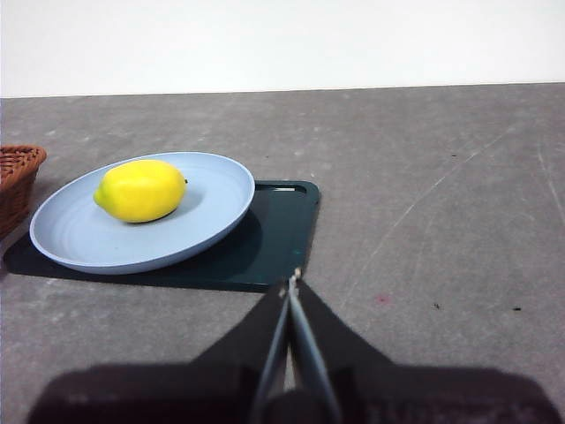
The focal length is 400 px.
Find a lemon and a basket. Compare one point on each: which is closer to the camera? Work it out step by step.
Lemon: pixel (142, 190), depth: about 34.2 cm
Basket: pixel (20, 161), depth: about 37.9 cm
Depths: 34.2 < 37.9
Closer: lemon
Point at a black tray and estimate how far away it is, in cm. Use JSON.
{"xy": [263, 249], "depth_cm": 33.8}
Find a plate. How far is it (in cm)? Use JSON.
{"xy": [73, 231], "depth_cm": 36.2}
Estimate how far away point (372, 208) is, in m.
0.386
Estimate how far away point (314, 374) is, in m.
0.086
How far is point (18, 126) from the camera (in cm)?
66.9
